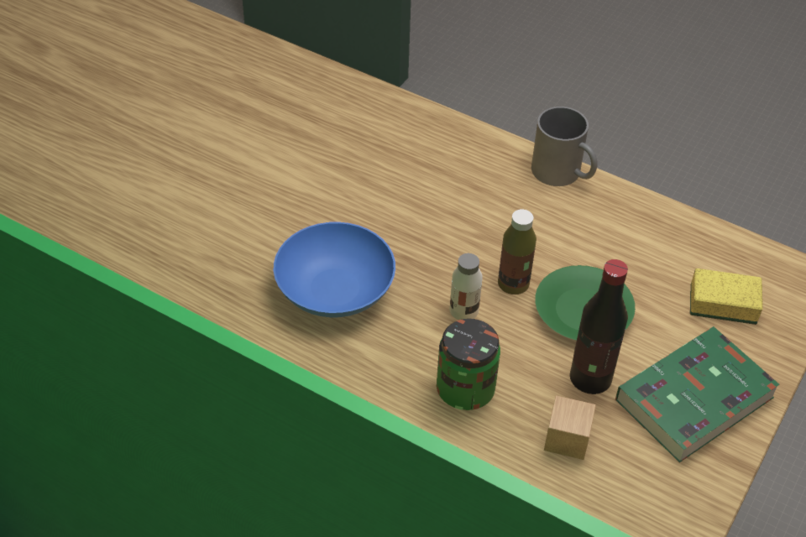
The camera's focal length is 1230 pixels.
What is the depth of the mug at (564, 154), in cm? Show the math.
Physical span ≈ 12.6 cm
Endpoints: (564, 106), (564, 185)
Span in pixels = 185 − 106 = 79 px
Depth = focal length × physical span ÷ span in pixels = 1230 × 12.6 ÷ 79 = 196.2 cm
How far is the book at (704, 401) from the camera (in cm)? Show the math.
Physical span ≈ 13.1 cm
Endpoints: (671, 353), (724, 430)
Span in pixels = √((724 − 671)² + (430 − 353)²) = 93 px
Depth = focal length × physical span ÷ span in pixels = 1230 × 13.1 ÷ 93 = 173.3 cm
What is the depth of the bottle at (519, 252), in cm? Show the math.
Physical span ≈ 4.7 cm
Endpoints: (501, 250), (534, 254)
Span in pixels = √((534 − 501)² + (254 − 250)²) = 33 px
Depth = focal length × physical span ÷ span in pixels = 1230 × 4.7 ÷ 33 = 175.2 cm
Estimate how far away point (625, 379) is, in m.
1.737
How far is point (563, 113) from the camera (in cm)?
197.8
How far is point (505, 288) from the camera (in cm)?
183.3
